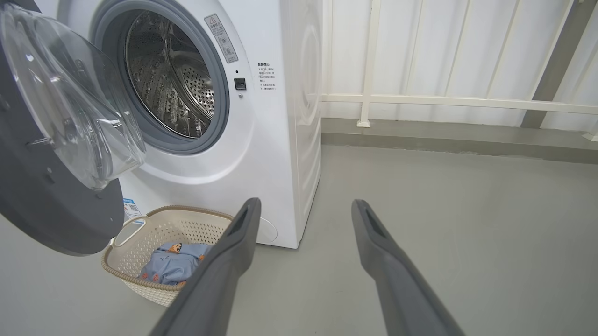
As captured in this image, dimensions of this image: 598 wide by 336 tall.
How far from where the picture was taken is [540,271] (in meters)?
0.550

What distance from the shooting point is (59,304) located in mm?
541

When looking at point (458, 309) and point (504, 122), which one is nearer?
point (458, 309)

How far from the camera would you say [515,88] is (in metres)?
1.038

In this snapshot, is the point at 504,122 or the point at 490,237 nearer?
the point at 490,237

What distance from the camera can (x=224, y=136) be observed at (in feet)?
1.695

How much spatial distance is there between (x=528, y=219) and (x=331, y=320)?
0.700 meters

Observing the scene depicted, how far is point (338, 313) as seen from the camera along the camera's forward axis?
50.3 centimetres

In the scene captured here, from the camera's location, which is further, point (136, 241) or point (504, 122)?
point (504, 122)

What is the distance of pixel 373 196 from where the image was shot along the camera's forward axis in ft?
2.772

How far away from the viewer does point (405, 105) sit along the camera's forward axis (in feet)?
4.152

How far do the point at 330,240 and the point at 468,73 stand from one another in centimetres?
100.4

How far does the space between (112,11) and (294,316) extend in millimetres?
706

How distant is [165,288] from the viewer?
43.7 cm

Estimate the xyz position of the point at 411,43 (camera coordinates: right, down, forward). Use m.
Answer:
(0.513, -0.558, 1.046)

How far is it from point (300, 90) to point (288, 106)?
9.9 cm

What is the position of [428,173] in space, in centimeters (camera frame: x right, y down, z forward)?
(53.5, 2.9, 95.6)
